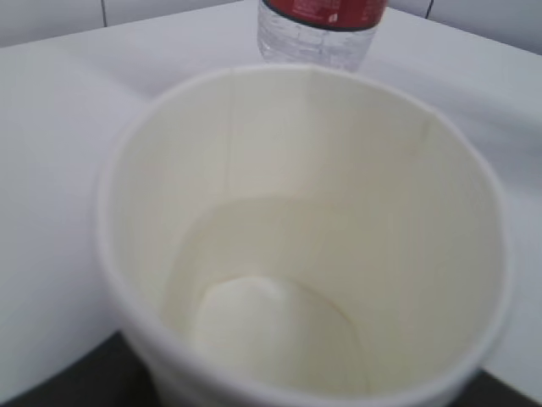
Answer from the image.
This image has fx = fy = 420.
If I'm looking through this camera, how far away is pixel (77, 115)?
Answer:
10.3in
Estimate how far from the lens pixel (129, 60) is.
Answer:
13.3in
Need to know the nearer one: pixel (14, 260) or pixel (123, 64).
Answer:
Pixel (14, 260)
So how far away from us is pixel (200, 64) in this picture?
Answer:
13.9in
